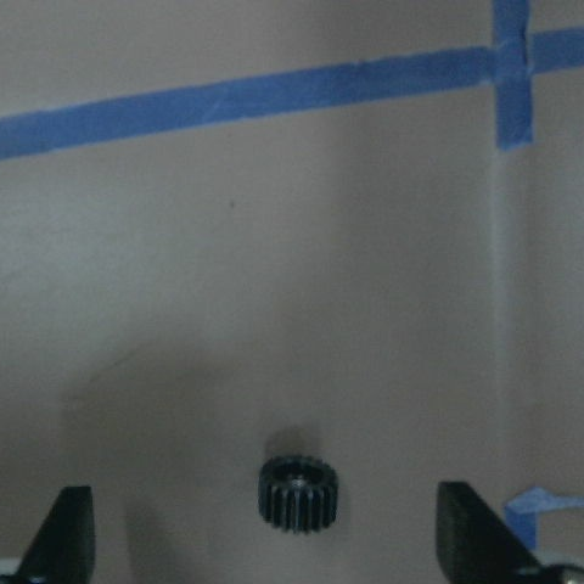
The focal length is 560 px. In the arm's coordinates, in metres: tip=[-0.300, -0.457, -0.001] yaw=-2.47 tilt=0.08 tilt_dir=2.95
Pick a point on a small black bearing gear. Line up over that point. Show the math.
Small black bearing gear: at (299, 486)
Where the gripper would land: (261, 496)
Error right in the picture ≈ 0.009 m
Error up in the picture ≈ 0.005 m
Picture right, in the arm's axes = (cos(yaw), sin(yaw)) = (cos(-2.47), sin(-2.47)) = (-0.783, -0.622)
Picture up, in the arm's axes = (-sin(yaw), cos(yaw)) = (0.622, -0.783)
Move = error right × picture right + error up × picture up = 0.009 × (-0.783, -0.622) + 0.005 × (0.622, -0.783) = (-0.004, -0.010) m
Goal = tip + move = (-0.300, -0.457) + (-0.004, -0.010) = (-0.304, -0.467) m
Distance to move = √((-0.004)² + (-0.010)²) = 0.011 m
Lined up already (within 0.02 m)? 0.011 < 0.02, so yes
